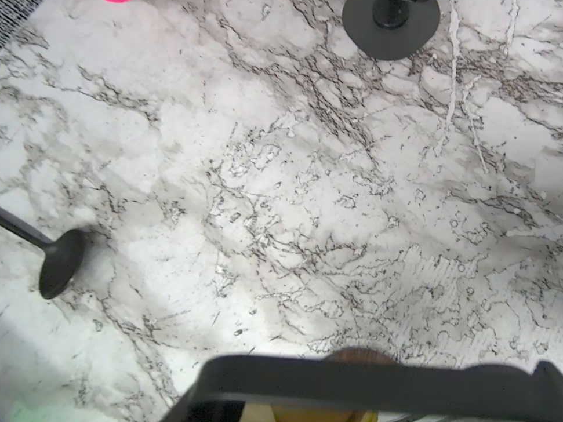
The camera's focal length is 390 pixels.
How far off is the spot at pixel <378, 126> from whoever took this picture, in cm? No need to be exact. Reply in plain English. Relative to the camera, the spot at pixel <378, 126> sits at a depth of 31 centimetres.
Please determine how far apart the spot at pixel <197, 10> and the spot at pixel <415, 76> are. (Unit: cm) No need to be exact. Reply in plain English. The spot at pixel <415, 76> lies at a distance from the spot at pixel <197, 10> of about 21 centimetres.
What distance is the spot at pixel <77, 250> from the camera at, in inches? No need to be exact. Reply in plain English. The spot at pixel <77, 250> has a depth from the camera of 13 inches.
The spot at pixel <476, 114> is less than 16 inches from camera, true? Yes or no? yes
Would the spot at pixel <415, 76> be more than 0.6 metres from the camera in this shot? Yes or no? no
